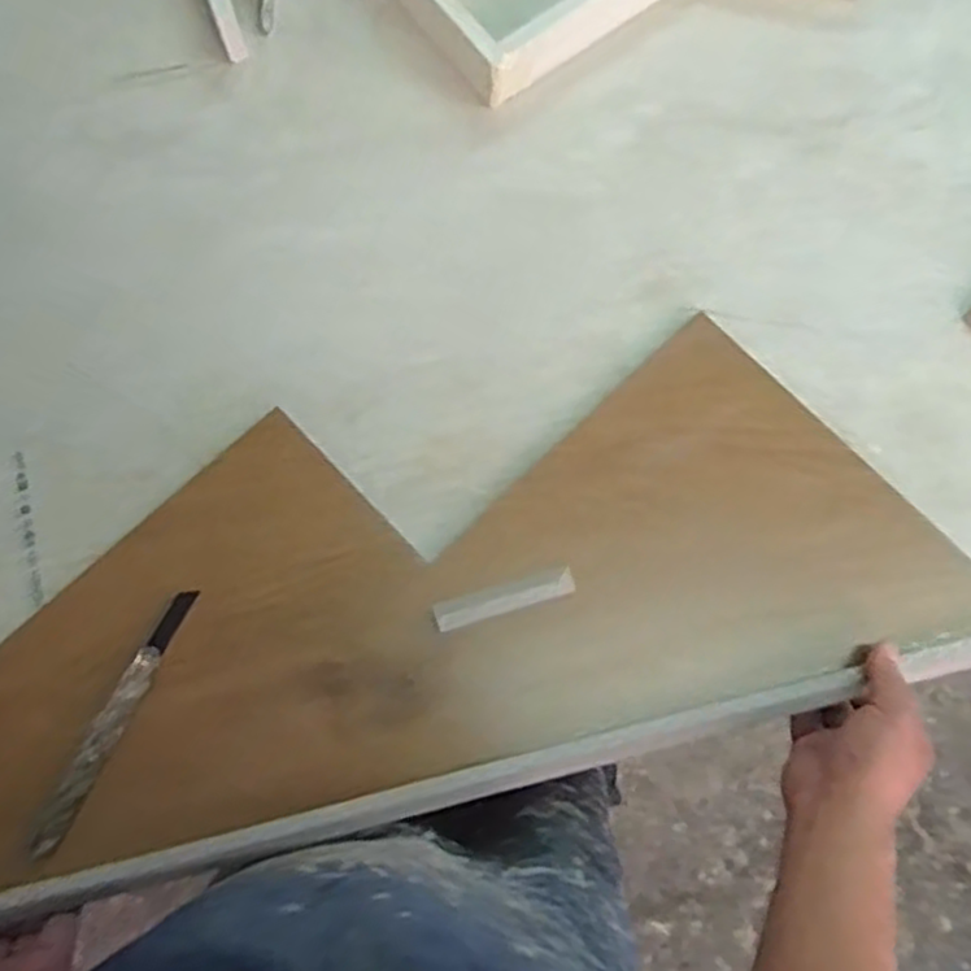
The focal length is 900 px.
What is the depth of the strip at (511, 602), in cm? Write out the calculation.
Edge pixels: (434, 620), (572, 577)
Actual size parallel to the image plane ≈ 10.0 cm
Apparent size = √((572 − 434)² + (620 − 577)²) = 145 px
Depth = focal length × actual size / apparent size = 900 × 10.0 / 145 = 62.1 cm
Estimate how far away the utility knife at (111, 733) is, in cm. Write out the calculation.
Edge pixels: (184, 592), (32, 860)
Actual size parallel to the image plane ≈ 20.1 cm
Apparent size = √((184 − 32)² + (860 − 592)²) = 308 px
Depth = focal length × actual size / apparent size = 900 × 20.1 / 308 = 58.7 cm
